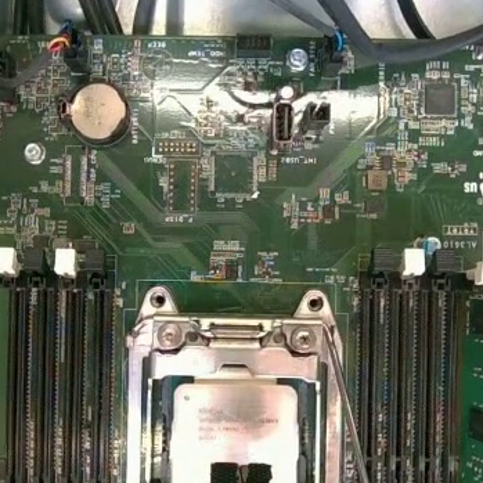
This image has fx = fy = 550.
**Starting from the middle of the photo, should the arm slide right or left to touch the thin metal lever?**
right

**If a detector's box for the thin metal lever landed squarely on the round silver battery near (100, 111), is the box displaced to the right or left of where it belongs?**
left

**When a scanner sweeps this picture from top to bottom, does it reach the round silver battery near (100, 111) later than the thin metal lever?**
no

